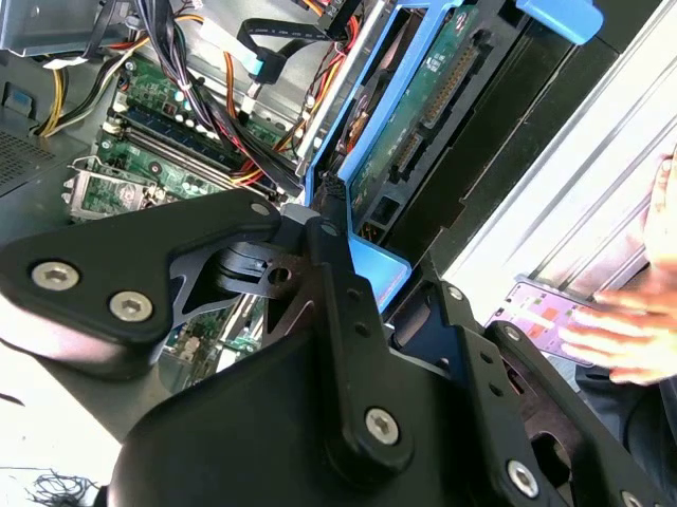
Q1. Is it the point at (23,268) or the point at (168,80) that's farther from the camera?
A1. The point at (168,80)

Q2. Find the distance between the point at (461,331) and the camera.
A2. 0.101 meters

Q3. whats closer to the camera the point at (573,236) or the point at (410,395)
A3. The point at (410,395)

